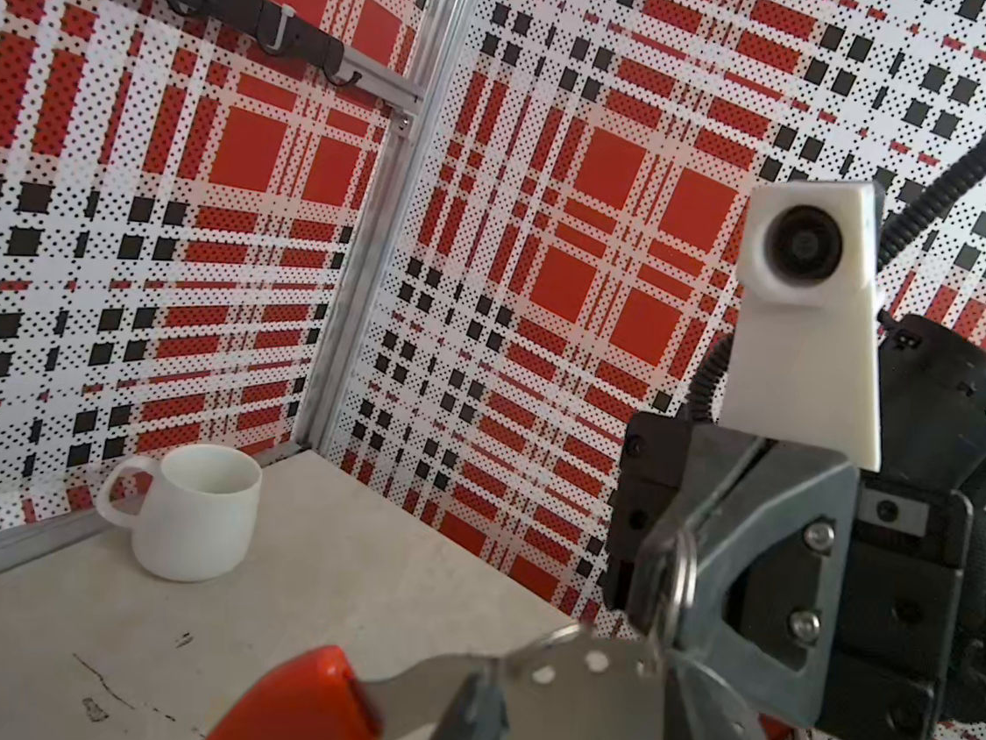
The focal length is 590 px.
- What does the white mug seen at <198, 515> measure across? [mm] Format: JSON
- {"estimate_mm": 144}
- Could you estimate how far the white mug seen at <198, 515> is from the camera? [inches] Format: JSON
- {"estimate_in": 20.2}
